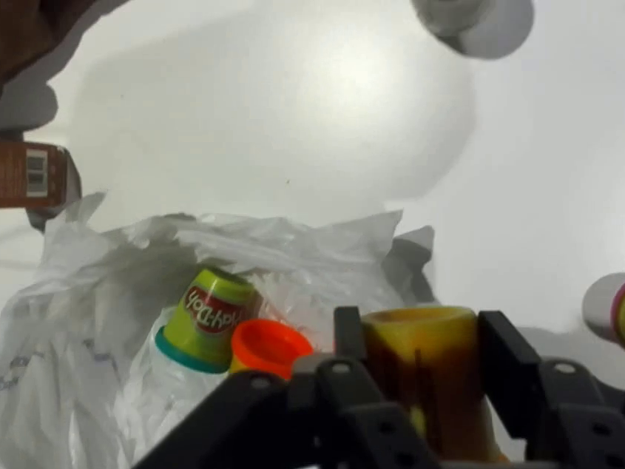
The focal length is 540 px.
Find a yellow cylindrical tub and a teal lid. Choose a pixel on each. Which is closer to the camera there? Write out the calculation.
Yellow cylindrical tub: at (431, 385), depth: about 14.7 cm
Teal lid: at (187, 356), depth: about 32.3 cm
Comparison: 14.7 < 32.3
Answer: yellow cylindrical tub
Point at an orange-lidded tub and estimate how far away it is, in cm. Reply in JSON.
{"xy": [272, 345], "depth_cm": 32.9}
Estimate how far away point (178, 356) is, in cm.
32.2
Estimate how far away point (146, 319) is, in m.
0.372
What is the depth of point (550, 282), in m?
0.305
